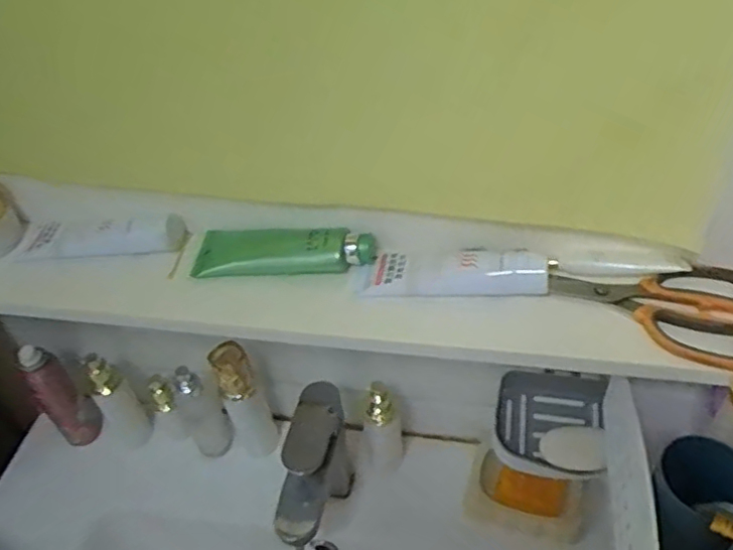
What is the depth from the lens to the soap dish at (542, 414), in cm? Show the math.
Opposite edges: (494, 424), (602, 424)
Actual size across the line of sight ≈ 10.8 cm
Apparent size = 602 - 494 = 108 px
Focal length ≈ 650 px
Depth = focal length × actual size / apparent size = 650 × 10.8 / 108 = 65.0 cm
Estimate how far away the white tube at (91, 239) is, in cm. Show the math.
Opposite edges: (21, 241), (187, 233)
Actual size across the line of sight ≈ 15.1 cm
Apparent size = √((187 - 21)² + (241 - 233)²) = 166 px
Depth = focal length × actual size / apparent size = 650 × 15.1 / 166 = 59.1 cm
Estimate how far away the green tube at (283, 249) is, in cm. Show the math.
Opposite edges: (198, 253), (378, 249)
Actual size across the line of sight ≈ 15.4 cm
Apparent size = √((378 - 198)² + (253 - 249)²) = 180 px
Depth = focal length × actual size / apparent size = 650 × 15.4 / 180 = 55.6 cm
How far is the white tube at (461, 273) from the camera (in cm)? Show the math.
Opposite edges: (356, 274), (548, 271)
Actual size across the line of sight ≈ 15.4 cm
Apparent size = √((548 - 356)² + (274 - 271)²) = 192 px
Depth = focal length × actual size / apparent size = 650 × 15.4 / 192 = 52.1 cm
